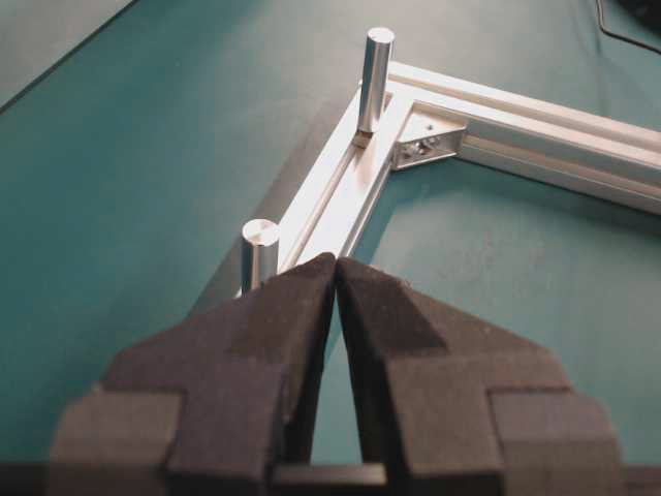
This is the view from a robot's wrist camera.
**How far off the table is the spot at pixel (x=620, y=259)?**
0 mm.

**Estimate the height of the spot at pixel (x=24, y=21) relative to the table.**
34 mm.

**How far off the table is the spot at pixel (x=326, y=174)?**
29 mm.

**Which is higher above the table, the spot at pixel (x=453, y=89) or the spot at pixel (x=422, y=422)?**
The spot at pixel (x=422, y=422).

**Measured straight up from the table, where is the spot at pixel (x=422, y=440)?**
178 mm.

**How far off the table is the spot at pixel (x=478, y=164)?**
0 mm.

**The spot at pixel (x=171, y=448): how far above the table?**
176 mm.

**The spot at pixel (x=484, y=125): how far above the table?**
24 mm.

